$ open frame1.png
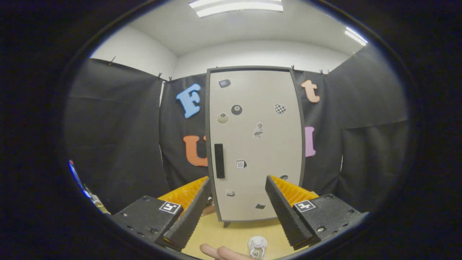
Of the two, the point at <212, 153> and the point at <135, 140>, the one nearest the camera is the point at <212, 153>.
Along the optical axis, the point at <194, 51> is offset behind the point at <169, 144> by 0.51 meters.
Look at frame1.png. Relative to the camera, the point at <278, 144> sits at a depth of 0.41 meters.
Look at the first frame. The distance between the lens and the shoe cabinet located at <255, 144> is 0.42 meters.
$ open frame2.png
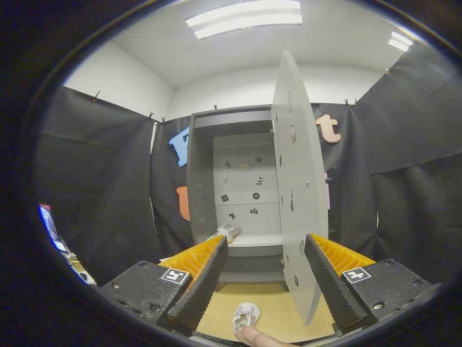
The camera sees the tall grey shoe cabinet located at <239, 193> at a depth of 0.86 meters.
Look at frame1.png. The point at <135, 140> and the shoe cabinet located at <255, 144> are 1.00 meters apart.
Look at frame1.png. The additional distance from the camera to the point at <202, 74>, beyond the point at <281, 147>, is 0.64 meters.
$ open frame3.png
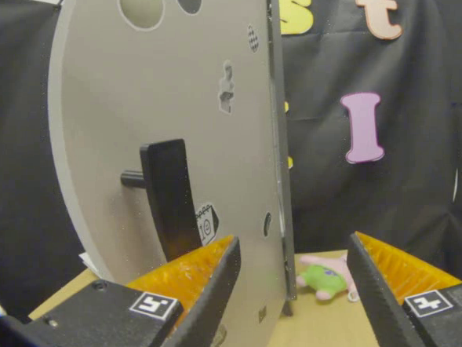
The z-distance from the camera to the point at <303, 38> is 0.85 meters.
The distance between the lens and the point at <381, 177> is 0.93 meters.
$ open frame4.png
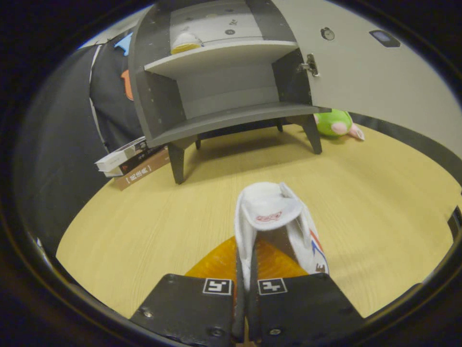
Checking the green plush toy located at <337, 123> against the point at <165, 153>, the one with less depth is the green plush toy located at <337, 123>.
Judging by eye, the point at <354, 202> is 0.17 meters from the camera.
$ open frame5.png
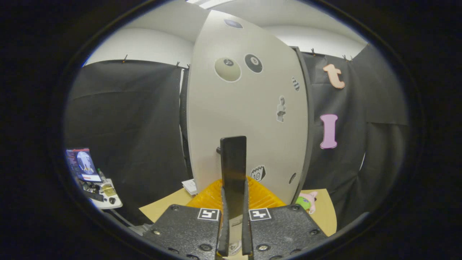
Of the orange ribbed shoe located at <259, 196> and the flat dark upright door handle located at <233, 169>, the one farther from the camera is the flat dark upright door handle.
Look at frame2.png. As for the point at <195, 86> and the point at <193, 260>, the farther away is the point at <195, 86>.
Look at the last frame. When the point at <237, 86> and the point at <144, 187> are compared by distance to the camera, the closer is the point at <237, 86>.
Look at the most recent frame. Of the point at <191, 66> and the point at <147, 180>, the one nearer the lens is the point at <191, 66>.
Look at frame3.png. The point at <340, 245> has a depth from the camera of 1.06 meters.
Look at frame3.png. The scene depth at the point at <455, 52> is 0.63 meters.
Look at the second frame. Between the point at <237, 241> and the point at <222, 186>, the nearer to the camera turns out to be the point at <237, 241>.
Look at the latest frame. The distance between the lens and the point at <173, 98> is 1.02 meters.
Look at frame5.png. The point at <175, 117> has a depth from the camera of 1.06 meters.
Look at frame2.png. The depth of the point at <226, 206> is 0.86 meters.
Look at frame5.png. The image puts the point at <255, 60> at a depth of 0.16 meters.
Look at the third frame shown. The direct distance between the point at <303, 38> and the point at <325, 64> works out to 0.15 meters.
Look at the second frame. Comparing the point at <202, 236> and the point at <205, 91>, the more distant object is the point at <205, 91>.
